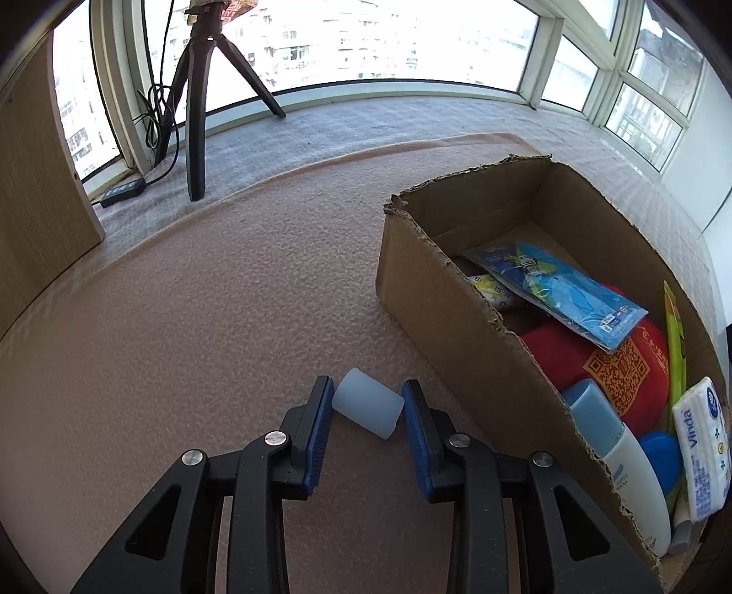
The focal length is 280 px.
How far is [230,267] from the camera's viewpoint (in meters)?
0.163

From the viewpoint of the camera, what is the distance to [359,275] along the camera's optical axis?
16.5 centimetres

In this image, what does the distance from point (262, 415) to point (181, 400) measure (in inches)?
1.85

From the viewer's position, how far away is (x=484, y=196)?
14.5cm

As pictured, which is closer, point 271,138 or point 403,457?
point 403,457

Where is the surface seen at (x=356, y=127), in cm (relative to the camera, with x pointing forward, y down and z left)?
(29.1, -22.6, 1.4)

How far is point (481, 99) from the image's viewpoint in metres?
0.467

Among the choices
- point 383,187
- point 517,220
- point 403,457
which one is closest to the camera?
point 403,457

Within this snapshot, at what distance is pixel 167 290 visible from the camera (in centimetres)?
15.0

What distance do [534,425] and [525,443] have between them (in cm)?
1.6

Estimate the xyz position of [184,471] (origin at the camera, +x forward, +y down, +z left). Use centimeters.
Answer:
(5.6, 4.4, 5.0)

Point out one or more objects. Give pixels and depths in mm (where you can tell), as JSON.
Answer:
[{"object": "tripod", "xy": [197, 92]}, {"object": "wooden panel", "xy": [36, 182]}, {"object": "small translucent white cylinder", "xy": [368, 409], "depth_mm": 116}, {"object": "pink mat", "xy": [206, 320], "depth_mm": 142}, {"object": "blue packet", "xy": [557, 283], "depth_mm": 124}, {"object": "power strip", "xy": [123, 192]}]

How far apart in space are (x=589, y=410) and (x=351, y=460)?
102 millimetres

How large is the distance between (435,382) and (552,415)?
0.069 metres

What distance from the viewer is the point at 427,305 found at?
0.360 ft

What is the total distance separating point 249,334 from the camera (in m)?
0.140

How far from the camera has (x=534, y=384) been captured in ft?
0.237

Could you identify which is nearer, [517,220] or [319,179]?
[517,220]
